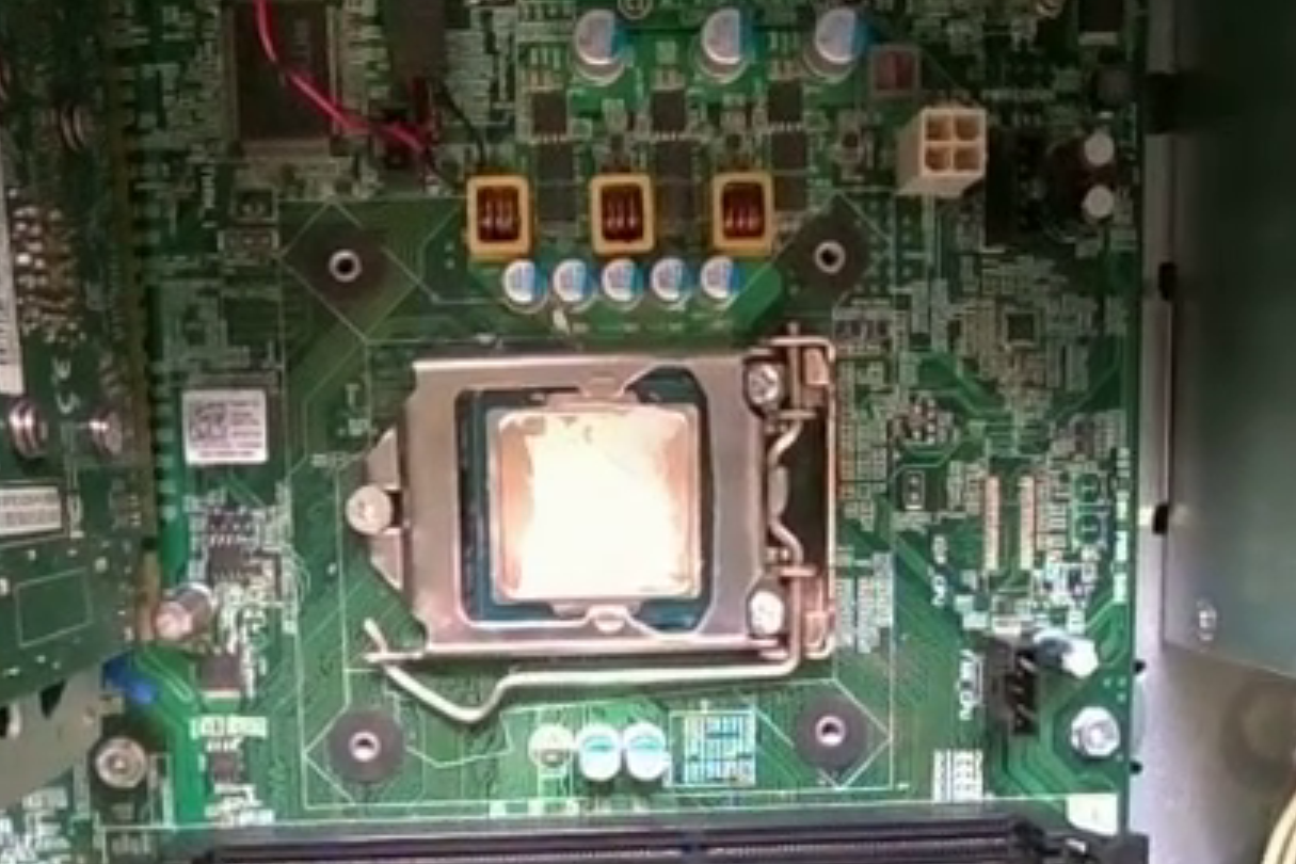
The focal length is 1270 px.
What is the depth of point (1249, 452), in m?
0.188
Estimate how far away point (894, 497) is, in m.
0.202
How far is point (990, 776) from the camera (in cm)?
20.8
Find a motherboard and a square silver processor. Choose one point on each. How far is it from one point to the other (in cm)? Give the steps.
Motherboard: at (248, 344), depth ≈ 19.6 cm
Square silver processor: at (590, 475), depth ≈ 19.5 cm
Difference in the image plane ≈ 5.7 cm
Depth difference = 19.6 - 19.5 = 0.1 cm
Distance = √(difference in the image plane² + depth difference²) = √(5.7² + 0.1²) = 5.7 cm
